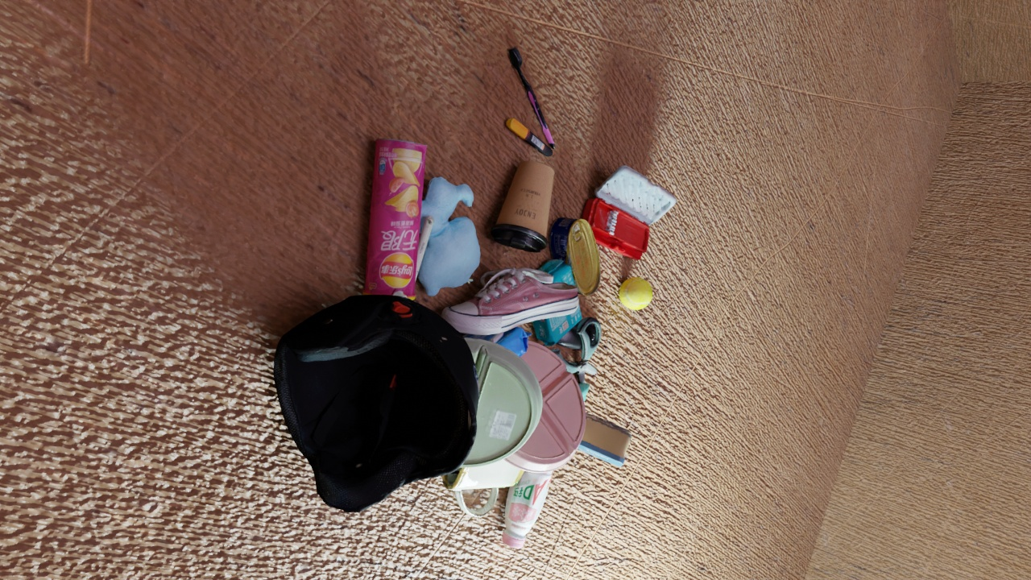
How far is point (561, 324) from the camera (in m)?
1.265
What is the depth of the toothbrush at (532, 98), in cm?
120.1
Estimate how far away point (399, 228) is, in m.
0.961
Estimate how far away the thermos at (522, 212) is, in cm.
117.7
